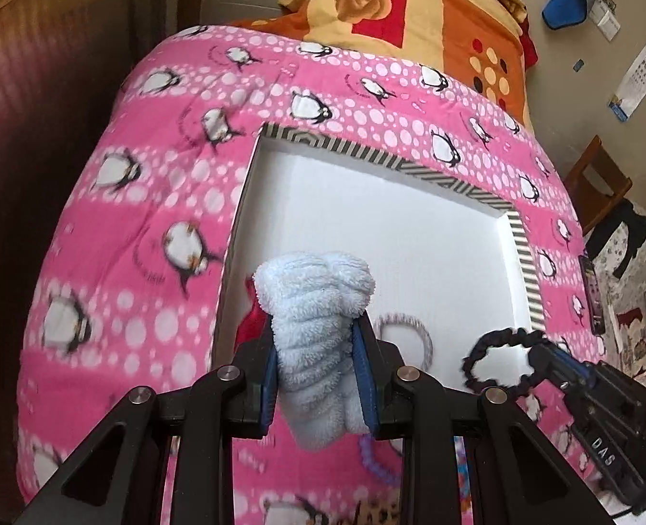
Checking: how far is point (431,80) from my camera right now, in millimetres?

377 mm.

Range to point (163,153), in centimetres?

23.3 cm.

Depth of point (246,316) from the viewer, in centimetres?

19.6 cm.

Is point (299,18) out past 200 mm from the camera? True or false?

True.

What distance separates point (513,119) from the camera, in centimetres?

45.2 cm.

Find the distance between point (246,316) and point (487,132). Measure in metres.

0.470 m.

